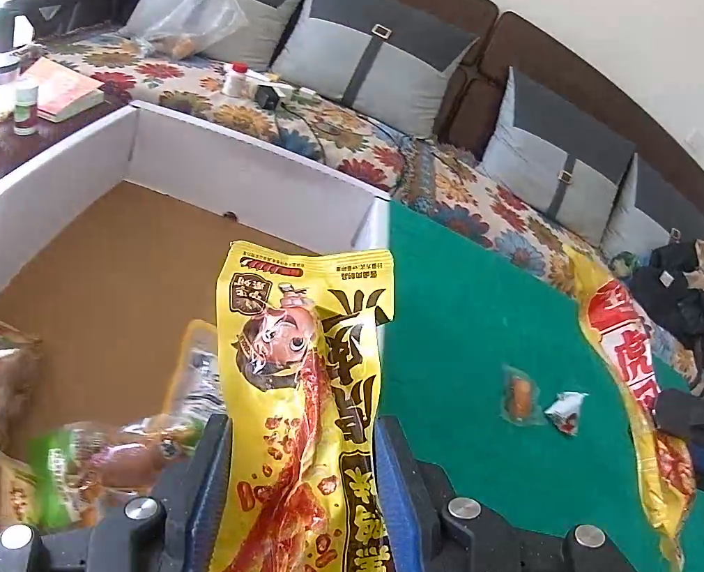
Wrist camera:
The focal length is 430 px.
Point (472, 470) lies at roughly 0.371 m from the camera.
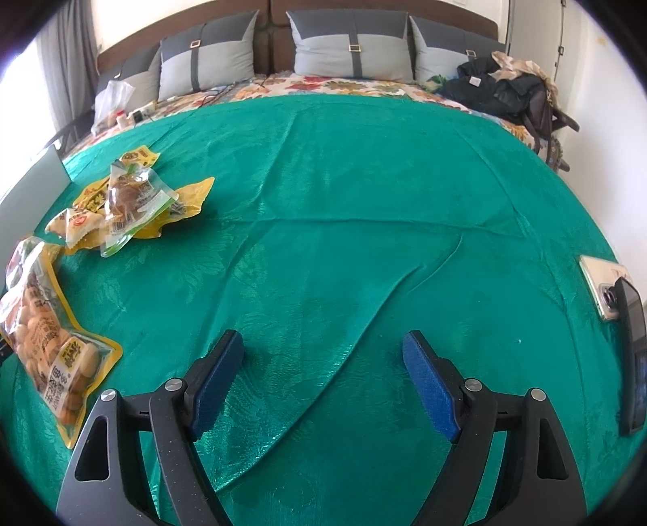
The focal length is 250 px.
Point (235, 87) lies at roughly 0.808 m from the camera.
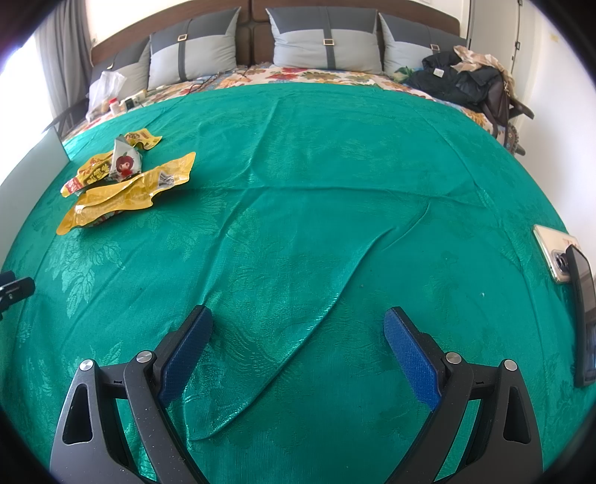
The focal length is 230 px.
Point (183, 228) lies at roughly 0.155 m from the camera.
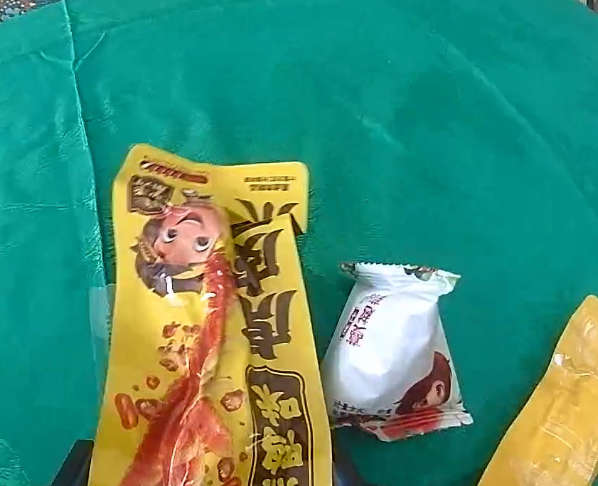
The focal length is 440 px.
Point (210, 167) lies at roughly 0.173 m from the camera.
